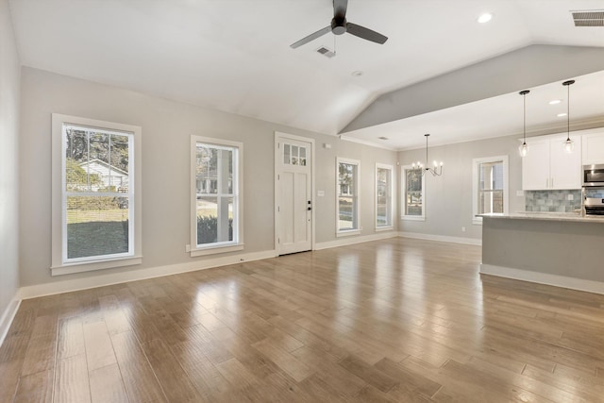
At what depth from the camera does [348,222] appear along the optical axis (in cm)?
761

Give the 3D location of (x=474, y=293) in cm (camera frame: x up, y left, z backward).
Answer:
(-118, -222, -351)

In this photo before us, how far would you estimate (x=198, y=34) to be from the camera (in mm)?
3461

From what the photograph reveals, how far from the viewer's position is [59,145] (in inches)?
139

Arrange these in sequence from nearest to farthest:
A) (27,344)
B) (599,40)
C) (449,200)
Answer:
1. (27,344)
2. (599,40)
3. (449,200)

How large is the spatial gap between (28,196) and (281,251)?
4.09 meters

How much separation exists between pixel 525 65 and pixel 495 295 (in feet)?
11.0

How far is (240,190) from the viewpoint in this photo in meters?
5.29

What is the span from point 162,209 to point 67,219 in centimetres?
117

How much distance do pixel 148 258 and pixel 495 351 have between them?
4469mm

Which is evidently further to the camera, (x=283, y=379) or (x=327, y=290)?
(x=327, y=290)

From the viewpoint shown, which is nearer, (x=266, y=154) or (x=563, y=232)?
(x=563, y=232)

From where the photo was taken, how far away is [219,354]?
2119mm

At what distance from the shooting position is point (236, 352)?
2.14m

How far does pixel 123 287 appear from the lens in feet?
12.4

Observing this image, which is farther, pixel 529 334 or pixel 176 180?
pixel 176 180

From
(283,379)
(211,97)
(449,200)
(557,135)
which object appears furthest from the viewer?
(449,200)

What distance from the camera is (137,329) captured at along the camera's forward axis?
254 cm

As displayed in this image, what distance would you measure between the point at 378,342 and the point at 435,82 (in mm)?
4617

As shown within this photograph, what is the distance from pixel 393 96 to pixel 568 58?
2.66 m

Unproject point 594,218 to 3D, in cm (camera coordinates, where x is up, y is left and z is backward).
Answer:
(-23, -391, -363)

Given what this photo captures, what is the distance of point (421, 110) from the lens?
5.18m

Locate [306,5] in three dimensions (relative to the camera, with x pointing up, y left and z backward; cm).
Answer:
(223, -5, -308)
